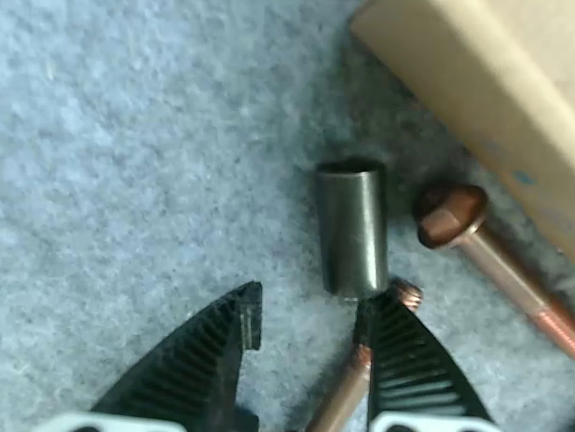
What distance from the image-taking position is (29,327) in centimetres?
13.2

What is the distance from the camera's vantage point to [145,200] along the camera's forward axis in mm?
119

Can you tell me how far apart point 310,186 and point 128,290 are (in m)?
0.06

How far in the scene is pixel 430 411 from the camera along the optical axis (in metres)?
0.08

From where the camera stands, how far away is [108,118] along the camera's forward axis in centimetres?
11.2

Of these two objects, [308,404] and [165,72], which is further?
[308,404]

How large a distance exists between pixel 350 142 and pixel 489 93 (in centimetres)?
5.3

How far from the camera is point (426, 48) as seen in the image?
0.223 ft

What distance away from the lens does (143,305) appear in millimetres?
129

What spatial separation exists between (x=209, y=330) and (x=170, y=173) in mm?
44

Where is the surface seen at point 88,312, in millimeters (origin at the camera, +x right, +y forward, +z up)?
(-61, 130, -29)

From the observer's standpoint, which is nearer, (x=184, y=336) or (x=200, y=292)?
(x=184, y=336)

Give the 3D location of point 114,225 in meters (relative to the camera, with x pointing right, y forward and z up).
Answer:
(-0.049, 0.121, -0.003)

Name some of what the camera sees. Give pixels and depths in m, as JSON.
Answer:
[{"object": "copper-coloured hex-head bolt", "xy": [494, 262], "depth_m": 0.114}, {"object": "dark metal sleeve", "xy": [352, 230], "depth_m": 0.105}]

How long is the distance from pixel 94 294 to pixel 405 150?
100 mm

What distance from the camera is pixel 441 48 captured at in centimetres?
6.2

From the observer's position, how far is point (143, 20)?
0.10 metres
